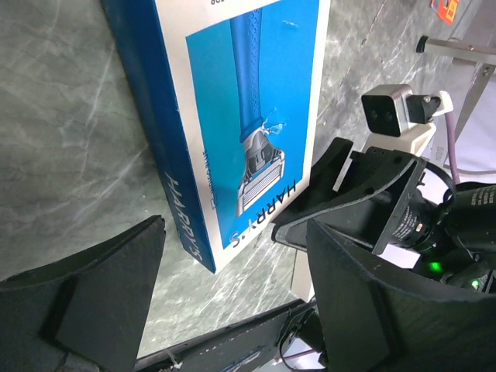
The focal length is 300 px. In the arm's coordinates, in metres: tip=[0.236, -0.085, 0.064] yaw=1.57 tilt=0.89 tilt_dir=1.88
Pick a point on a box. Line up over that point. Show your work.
Box: at (225, 73)
Where the gripper would land: (201, 203)
Gap right in the image ≈ 0.018 m
Gap up in the image ≈ 0.064 m
Image right, in the arm's axes = (cos(yaw), sin(yaw)) = (cos(1.57), sin(1.57)) = (0.001, 1.000)
Image up, in the arm's axes = (-sin(yaw), cos(yaw)) = (-1.000, 0.001)
Move = gap right · image right + gap up · image up = 0.018 · (0.001, 1.000) + 0.064 · (-1.000, 0.001) = (-0.064, 0.018) m
New position = tip + move = (0.236, -0.085) + (-0.064, 0.018) = (0.172, -0.067) m
Distance to move = √((-0.064)² + 0.018²) = 0.066 m
Lined up before the move (within 0.02 m)? 0.066 ≥ 0.02, so no
